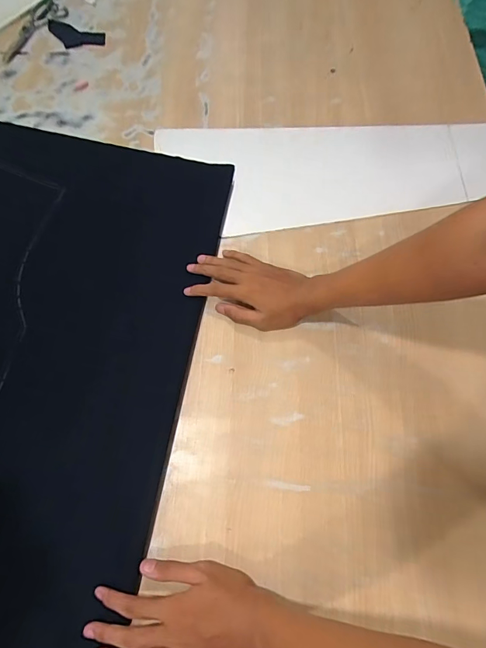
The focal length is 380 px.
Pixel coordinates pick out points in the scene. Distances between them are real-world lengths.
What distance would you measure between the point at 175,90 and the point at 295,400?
666mm

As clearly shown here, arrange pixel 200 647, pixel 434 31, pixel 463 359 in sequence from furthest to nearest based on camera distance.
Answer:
pixel 434 31 > pixel 463 359 > pixel 200 647

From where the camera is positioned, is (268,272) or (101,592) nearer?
(101,592)

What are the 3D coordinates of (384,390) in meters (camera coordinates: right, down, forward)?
(0.194, 0.091, 0.522)

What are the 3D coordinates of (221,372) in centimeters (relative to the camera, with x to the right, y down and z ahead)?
(-3.1, 7.0, 54.0)

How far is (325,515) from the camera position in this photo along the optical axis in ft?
1.546

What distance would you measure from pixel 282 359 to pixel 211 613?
306mm

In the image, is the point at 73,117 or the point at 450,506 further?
the point at 73,117

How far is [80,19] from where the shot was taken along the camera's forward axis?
2.824 feet

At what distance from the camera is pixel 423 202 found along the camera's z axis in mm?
726

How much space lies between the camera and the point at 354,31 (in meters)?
0.793

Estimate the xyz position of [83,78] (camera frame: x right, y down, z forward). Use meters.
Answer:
(-0.322, -0.497, 0.767)

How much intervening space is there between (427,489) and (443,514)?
0.105ft

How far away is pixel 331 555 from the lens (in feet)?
1.492

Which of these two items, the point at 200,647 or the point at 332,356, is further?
the point at 332,356

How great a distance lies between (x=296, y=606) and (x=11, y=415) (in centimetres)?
42.5

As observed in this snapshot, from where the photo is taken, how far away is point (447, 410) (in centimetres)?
50.9

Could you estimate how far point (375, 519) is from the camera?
0.466 m

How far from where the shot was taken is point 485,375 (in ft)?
1.723

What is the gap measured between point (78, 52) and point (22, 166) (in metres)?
0.320

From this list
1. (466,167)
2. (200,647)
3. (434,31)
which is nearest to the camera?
(200,647)

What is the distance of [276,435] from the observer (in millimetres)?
507

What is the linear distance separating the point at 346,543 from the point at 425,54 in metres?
0.957
